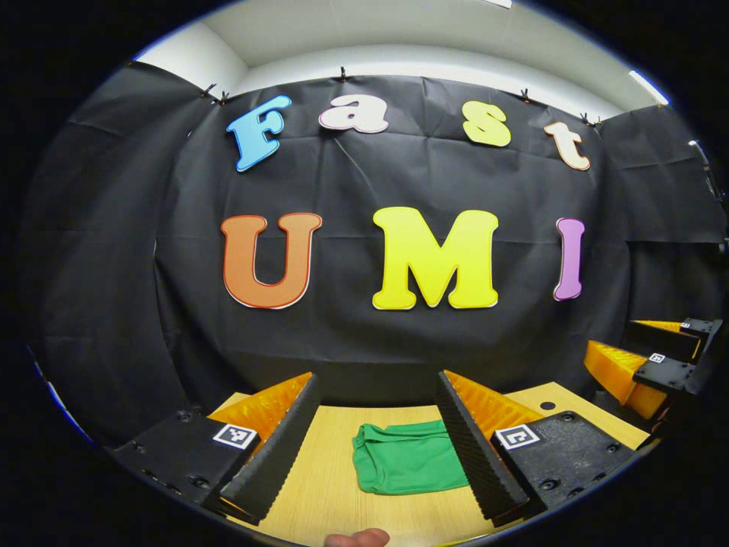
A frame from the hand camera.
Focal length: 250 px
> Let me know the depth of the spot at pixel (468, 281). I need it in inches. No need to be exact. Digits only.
22
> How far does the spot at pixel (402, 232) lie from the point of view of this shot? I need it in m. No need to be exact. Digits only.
0.59
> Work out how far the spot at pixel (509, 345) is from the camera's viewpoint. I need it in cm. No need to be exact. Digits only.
56
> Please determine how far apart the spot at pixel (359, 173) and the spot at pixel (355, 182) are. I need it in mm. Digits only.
34
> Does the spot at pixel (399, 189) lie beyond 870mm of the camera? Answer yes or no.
no
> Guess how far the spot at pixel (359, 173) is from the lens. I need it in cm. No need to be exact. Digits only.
61
